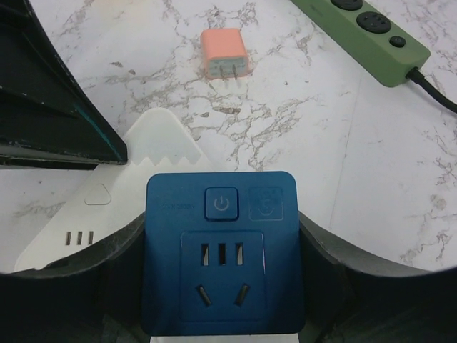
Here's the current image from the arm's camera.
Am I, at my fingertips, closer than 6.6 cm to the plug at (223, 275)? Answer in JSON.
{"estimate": true}

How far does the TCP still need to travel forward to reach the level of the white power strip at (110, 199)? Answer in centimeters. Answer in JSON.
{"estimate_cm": 1.5}

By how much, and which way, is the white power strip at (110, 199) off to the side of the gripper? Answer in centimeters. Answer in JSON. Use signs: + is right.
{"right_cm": -6.8}

